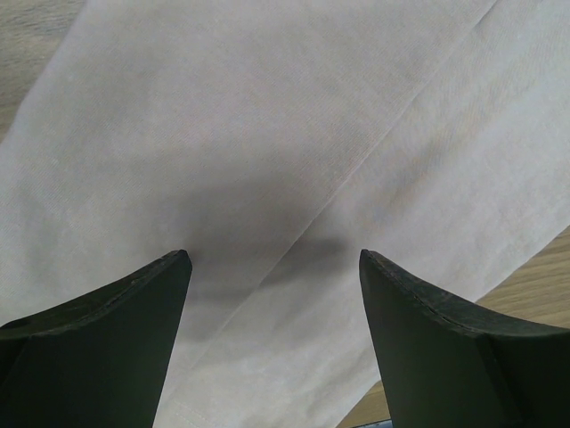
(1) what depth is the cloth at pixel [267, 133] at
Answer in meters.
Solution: about 0.138 m
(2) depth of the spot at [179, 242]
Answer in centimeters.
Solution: about 15.1 cm
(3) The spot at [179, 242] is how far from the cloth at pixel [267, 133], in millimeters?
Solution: about 60 mm
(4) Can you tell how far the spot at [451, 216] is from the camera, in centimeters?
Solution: about 16.1 cm
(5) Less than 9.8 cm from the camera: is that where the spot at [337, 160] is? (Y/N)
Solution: N
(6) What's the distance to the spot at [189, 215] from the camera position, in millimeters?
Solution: about 147 mm
